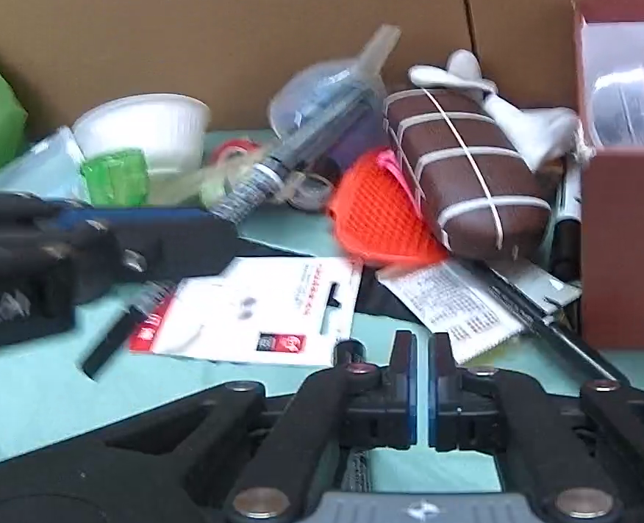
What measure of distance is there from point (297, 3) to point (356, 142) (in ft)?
0.382

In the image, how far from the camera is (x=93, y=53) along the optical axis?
47.8 cm

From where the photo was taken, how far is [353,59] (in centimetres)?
37.9

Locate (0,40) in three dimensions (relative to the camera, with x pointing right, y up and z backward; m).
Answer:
(-0.388, 0.240, -0.522)

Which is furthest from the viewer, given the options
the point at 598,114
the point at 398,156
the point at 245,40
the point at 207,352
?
the point at 245,40

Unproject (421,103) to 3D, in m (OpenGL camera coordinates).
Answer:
(0.059, 0.095, -0.318)

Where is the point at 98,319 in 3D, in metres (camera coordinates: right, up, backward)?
(-0.146, -0.039, -0.334)

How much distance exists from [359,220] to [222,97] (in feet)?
0.686

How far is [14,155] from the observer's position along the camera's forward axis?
0.564m

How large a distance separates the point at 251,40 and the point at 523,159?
0.238m

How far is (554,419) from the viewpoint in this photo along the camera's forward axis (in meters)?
0.077

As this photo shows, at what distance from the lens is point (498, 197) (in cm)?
25.0

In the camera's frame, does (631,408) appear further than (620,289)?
No

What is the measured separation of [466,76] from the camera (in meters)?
0.338

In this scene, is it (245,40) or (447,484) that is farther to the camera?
(245,40)

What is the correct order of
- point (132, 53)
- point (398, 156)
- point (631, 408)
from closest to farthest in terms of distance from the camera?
1. point (631, 408)
2. point (398, 156)
3. point (132, 53)

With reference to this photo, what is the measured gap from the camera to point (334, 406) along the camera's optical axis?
8.8 cm

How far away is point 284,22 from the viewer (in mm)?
380

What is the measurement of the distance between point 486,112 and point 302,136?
116mm

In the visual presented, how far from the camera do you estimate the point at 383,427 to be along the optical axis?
0.094m

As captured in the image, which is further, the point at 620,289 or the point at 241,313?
the point at 241,313

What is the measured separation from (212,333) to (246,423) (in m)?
0.208

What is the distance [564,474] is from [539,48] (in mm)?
326
